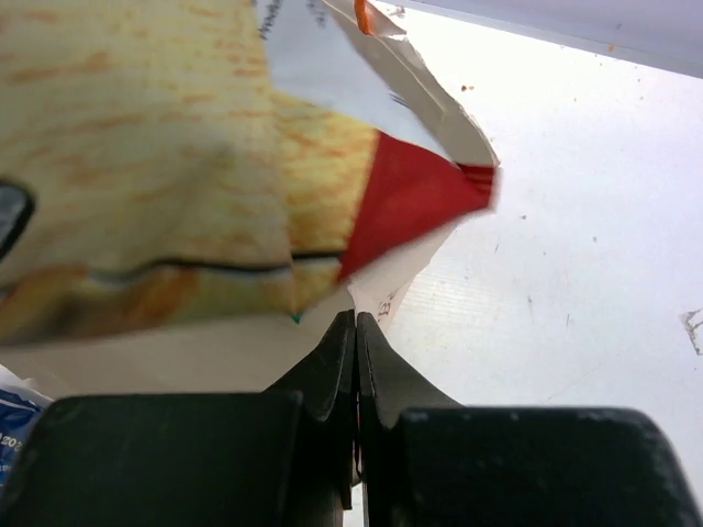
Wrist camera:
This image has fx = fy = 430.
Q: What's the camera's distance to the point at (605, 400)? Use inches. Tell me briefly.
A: Roughly 16.5 inches from the viewpoint.
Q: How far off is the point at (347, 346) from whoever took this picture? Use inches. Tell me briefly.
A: Its depth is about 4.3 inches.
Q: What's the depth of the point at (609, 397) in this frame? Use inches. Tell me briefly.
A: Somewhere near 16.5 inches.
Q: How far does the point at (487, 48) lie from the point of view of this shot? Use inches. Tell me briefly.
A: Roughly 17.1 inches.
